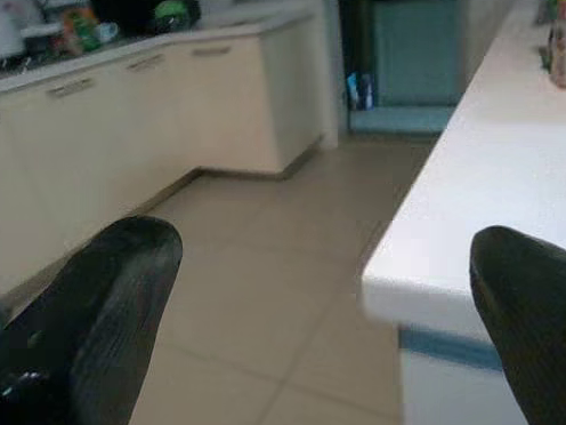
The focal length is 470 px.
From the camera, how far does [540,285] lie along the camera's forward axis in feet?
0.25

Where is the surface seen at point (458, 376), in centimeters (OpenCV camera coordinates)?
(11.6, 10.8, 30.8)

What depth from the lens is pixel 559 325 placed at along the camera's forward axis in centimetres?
7.0

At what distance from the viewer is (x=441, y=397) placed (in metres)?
0.33

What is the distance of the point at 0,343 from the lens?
6.1cm

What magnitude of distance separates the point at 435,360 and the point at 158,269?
0.27 metres

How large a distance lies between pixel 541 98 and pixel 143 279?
584 mm

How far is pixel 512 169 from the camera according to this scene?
1.291 feet

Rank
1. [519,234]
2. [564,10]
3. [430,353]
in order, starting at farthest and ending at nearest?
[564,10] > [430,353] > [519,234]

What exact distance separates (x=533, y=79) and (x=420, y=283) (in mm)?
472

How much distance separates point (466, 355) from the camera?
0.29m

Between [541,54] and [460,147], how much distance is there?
0.40 m

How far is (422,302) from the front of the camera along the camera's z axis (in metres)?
0.28

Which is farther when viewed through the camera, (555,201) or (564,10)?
(564,10)

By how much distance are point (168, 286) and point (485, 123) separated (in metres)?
0.48

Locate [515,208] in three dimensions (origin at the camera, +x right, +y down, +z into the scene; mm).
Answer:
(171, -3, 339)

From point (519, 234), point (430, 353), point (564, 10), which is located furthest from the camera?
point (564, 10)

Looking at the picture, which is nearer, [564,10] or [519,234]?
[519,234]

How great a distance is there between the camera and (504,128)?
1.573 feet

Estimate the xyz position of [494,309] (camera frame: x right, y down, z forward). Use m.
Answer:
(0.041, 0.018, 0.089)

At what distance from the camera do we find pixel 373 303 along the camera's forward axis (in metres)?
0.30
